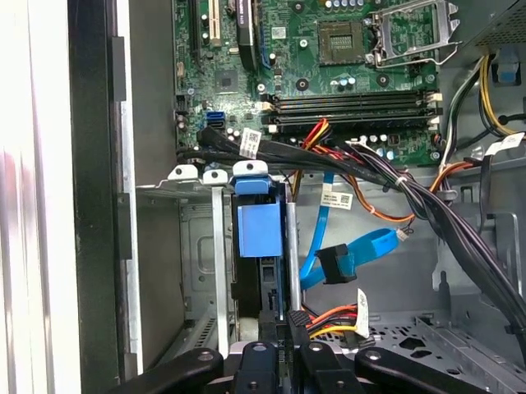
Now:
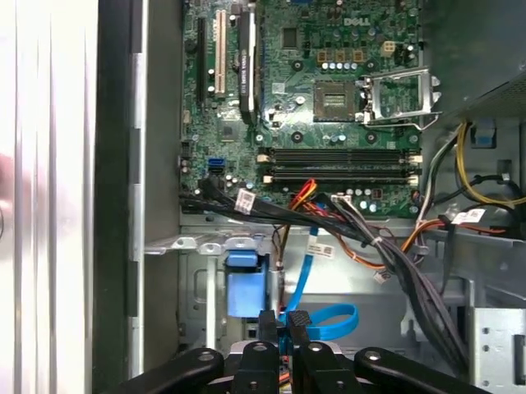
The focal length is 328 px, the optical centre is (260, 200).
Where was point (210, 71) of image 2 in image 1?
[204, 17]
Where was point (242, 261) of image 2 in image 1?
[252, 187]
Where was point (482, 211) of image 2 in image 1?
[521, 135]
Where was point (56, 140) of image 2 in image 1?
[40, 107]
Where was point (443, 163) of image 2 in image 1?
[463, 104]
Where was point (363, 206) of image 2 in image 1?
[380, 154]
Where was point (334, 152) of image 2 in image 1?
[344, 97]
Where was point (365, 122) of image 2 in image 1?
[375, 63]
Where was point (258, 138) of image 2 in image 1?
[260, 87]
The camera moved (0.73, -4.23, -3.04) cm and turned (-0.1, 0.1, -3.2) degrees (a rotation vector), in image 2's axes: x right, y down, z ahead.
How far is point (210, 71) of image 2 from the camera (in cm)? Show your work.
Same point in image 1: (204, 17)
Lens distortion: small
Without the rotation = (204, 17) rotated by (0.1, -0.1, 3.2) degrees = (214, 13)
Shift in y = 13 − 71 = -58 px
Pixels from centre = 13 − 200 = -187 px
Depth = (focal length × move down − pixels from centre × move ahead) / shift = (328 × (-4.23) − (-187) × (-3.04)) / (-58) = (-1387.44 − 568.48) / (-58) = -1955.92 / (-58) = 33.7 cm
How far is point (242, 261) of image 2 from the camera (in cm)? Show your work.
Same point in image 1: (252, 187)
Lens distortion: small
Without the rotation = (252, 187) rotated by (0.1, -0.1, 3.2) degrees = (252, 186)
Shift in y = 186 − 261 = -75 px
Pixels from centre = 186 − 200 = -14 px
Depth = (focal length × move down − pixels from centre × move ahead) / shift = (328 × (-4.23) − (-14) × (-3.04)) / (-75) = (-1387.44 − 42.56) / (-75) = -1430 / (-75) = 19.1 cm
